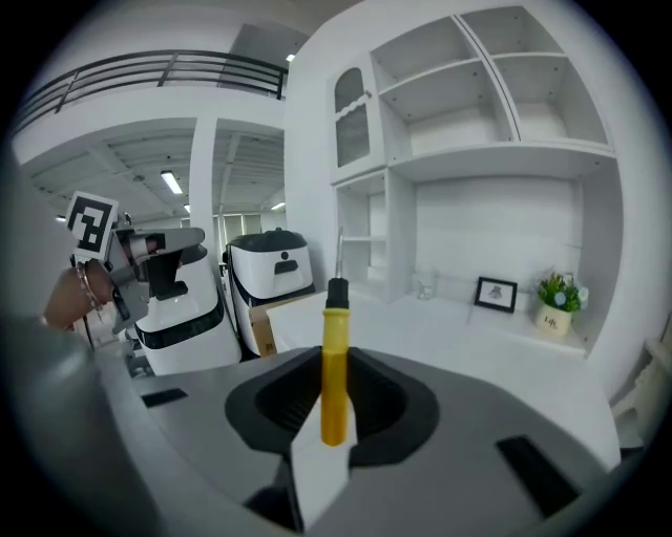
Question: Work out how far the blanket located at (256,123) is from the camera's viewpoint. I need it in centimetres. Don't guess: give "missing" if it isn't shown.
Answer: missing

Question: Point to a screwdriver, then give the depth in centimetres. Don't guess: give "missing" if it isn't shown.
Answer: (333,326), 10.5 centimeters

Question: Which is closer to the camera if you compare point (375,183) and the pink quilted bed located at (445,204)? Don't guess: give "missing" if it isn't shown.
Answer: missing

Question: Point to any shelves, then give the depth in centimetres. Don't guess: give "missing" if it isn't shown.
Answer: (368,224), 84.9 centimeters

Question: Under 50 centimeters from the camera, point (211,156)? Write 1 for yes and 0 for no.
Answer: 0

